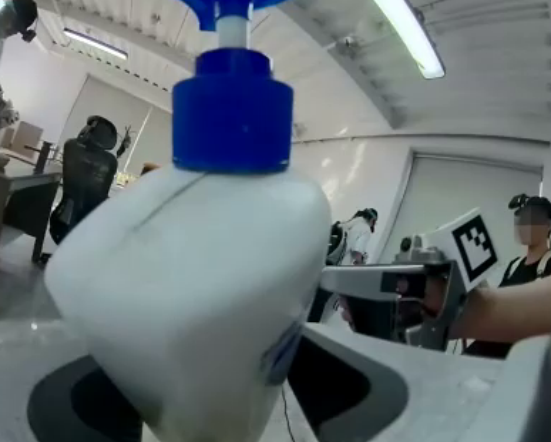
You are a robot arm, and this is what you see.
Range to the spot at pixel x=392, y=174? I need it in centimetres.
269 cm
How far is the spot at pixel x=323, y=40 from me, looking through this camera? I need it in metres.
1.73 m
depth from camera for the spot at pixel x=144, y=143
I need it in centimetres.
410 cm
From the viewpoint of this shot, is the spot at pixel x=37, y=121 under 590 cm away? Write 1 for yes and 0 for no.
1
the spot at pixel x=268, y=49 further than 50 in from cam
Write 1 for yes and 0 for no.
1
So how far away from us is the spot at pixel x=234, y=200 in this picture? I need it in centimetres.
6 cm
